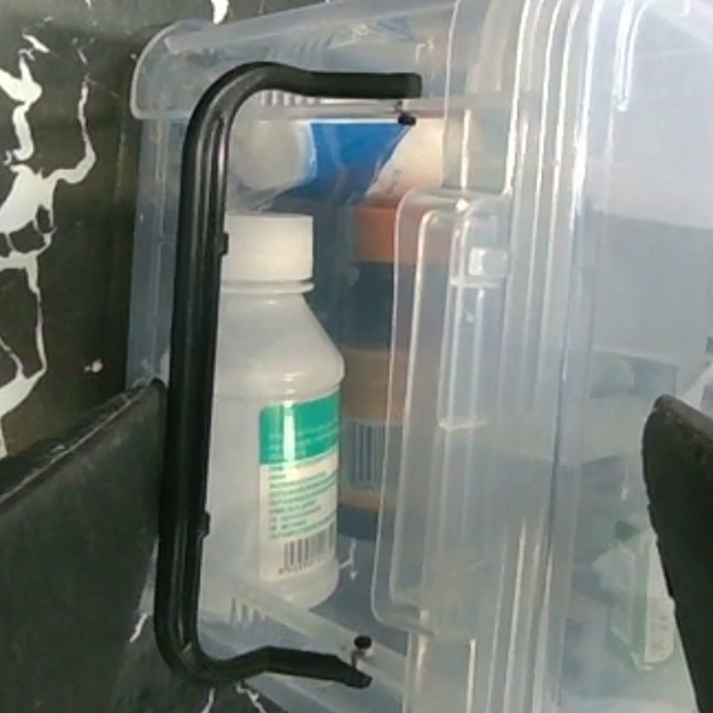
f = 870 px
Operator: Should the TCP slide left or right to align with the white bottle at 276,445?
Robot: left
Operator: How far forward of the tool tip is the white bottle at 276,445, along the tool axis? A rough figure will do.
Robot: 0.02 m
